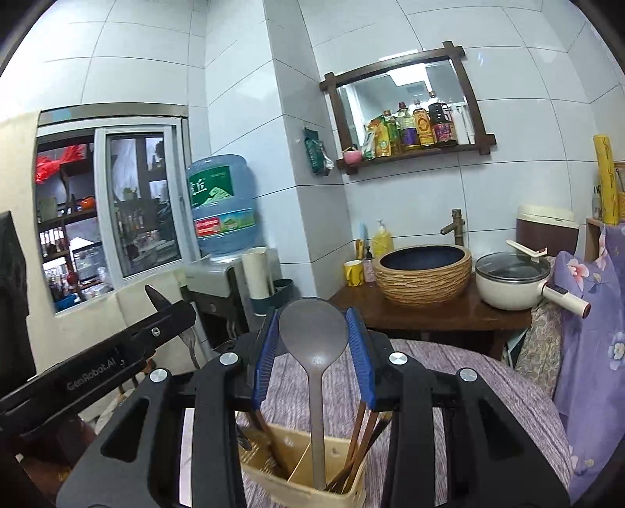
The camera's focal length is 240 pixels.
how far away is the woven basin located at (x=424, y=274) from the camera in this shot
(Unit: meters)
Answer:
0.675 m.
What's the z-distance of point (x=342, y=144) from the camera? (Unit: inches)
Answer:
44.0 in.
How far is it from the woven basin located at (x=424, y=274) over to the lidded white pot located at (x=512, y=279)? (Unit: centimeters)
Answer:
28.1 cm.
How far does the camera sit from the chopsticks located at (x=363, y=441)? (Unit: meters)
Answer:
0.160 m.
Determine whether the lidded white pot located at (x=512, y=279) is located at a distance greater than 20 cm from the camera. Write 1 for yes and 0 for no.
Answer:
1
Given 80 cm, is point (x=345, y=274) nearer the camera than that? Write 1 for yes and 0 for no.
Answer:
0
